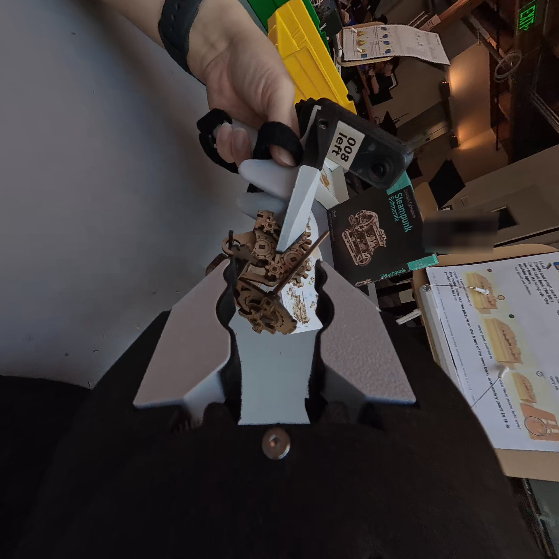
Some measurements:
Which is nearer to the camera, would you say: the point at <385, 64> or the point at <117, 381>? The point at <117, 381> sits closer.
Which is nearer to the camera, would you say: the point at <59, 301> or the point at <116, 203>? The point at <59, 301> sits closer.
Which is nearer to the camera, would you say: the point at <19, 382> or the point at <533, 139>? The point at <19, 382> sits closer.
